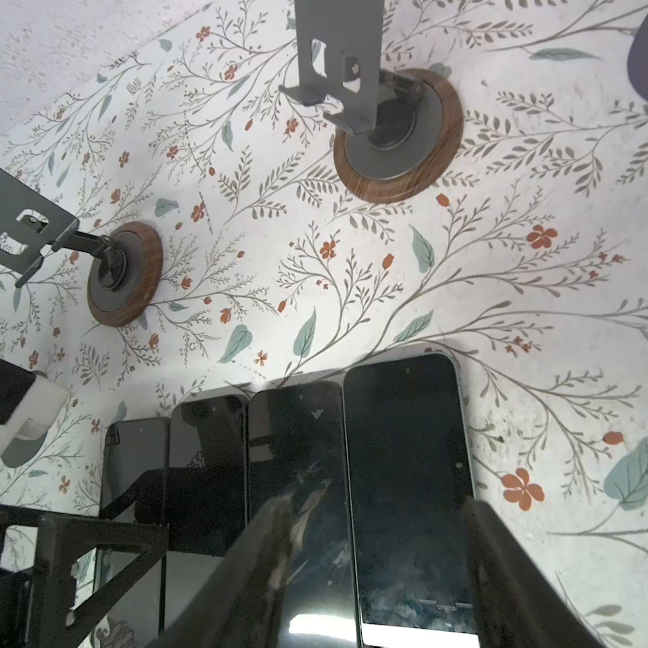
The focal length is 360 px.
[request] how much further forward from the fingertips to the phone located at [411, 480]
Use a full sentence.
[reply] Counting only the direction the gripper points, the phone located at [411, 480] is ahead of the jaw tips by 7 centimeters.
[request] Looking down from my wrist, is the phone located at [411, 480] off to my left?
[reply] No.
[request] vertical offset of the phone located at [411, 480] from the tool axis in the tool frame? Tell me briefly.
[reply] It's 7 centimeters down.
